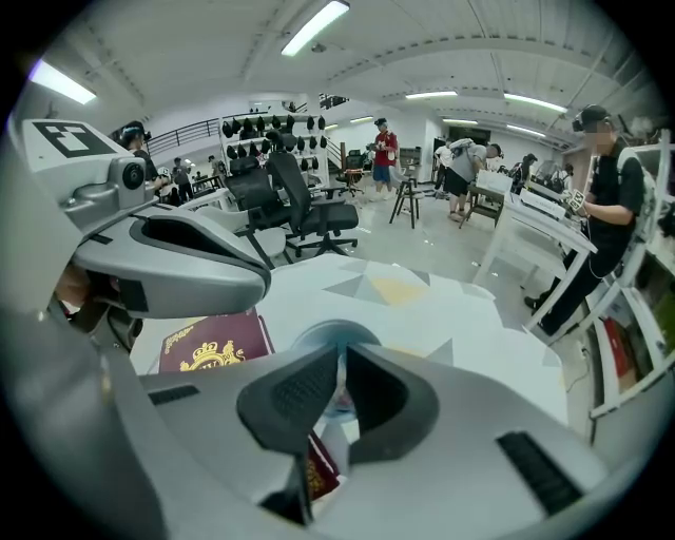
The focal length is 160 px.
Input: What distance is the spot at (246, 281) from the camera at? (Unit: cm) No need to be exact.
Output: It's roughly 7 centimetres from the lens.
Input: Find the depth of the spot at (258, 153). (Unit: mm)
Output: The camera is 2225 millimetres from the spot at (258, 153).
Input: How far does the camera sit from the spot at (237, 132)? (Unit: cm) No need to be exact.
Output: 187 centimetres.
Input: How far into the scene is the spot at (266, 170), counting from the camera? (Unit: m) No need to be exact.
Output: About 1.67 metres from the camera.
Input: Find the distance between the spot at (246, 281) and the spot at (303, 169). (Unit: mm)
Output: Somewhere around 3542 millimetres.
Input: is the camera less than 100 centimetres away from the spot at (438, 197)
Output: No.
